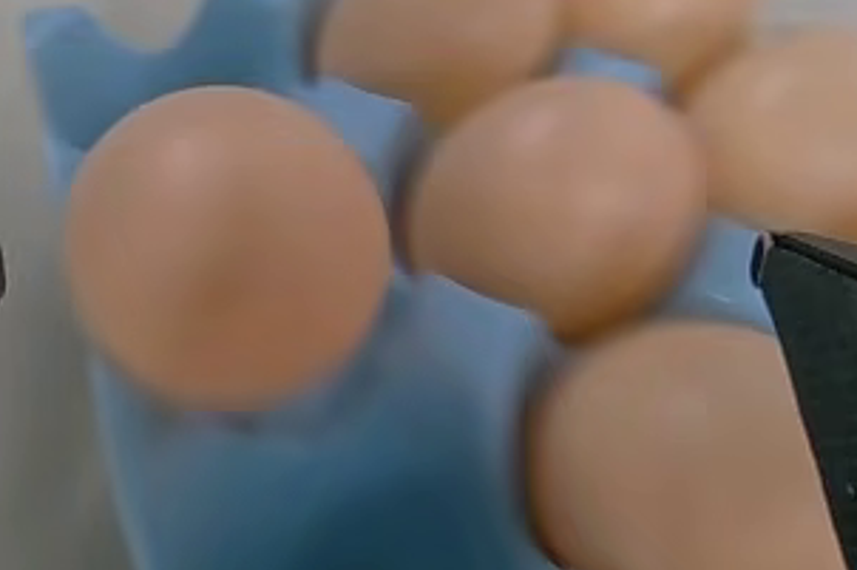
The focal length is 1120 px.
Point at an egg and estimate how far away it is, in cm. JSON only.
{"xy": [225, 225], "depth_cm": 14.6}
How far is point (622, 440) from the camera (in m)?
0.137
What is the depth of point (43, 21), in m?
0.200
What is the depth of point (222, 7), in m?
0.203
